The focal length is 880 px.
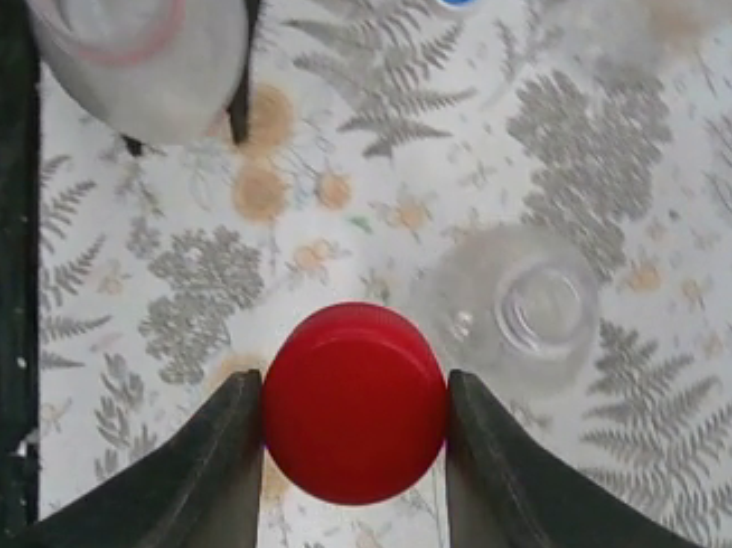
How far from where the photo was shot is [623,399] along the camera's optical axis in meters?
0.469

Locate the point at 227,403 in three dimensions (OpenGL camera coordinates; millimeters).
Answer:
(-20, -19, -126)

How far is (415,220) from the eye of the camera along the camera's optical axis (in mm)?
473

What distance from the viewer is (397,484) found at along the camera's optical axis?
143 mm

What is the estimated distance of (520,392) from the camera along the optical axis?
46.7 centimetres

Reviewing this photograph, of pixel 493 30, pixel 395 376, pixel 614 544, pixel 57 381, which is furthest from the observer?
pixel 493 30

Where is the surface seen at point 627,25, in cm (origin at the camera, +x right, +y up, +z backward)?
(14.3, 13.5, -47.8)

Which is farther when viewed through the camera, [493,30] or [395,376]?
[493,30]

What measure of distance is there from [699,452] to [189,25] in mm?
378

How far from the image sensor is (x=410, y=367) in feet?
0.455

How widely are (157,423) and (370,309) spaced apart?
336 mm

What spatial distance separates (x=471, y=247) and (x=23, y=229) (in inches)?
9.40

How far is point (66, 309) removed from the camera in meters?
0.460

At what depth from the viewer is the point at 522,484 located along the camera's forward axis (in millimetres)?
95

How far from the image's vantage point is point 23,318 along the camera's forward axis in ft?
1.517

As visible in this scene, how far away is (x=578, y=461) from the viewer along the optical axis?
0.465 meters

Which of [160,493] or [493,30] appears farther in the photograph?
[493,30]

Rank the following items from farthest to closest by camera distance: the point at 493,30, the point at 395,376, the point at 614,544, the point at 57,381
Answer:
1. the point at 493,30
2. the point at 57,381
3. the point at 395,376
4. the point at 614,544

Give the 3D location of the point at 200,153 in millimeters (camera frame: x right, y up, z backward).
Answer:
(-89, 65, -472)

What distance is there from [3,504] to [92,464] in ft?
0.167

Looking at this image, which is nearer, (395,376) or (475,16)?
(395,376)

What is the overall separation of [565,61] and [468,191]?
9.1 cm

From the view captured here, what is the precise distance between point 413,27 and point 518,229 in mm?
125
